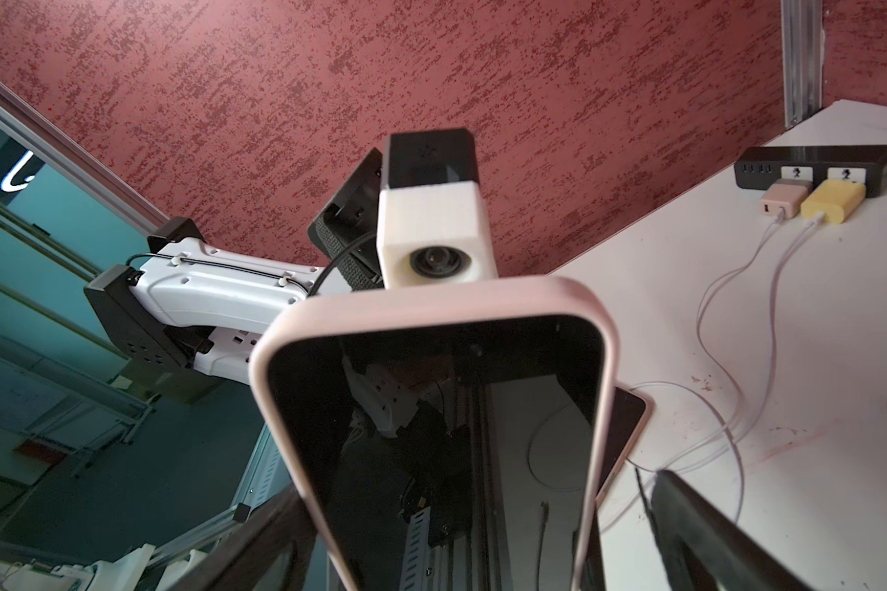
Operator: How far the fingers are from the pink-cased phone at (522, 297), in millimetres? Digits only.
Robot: 59
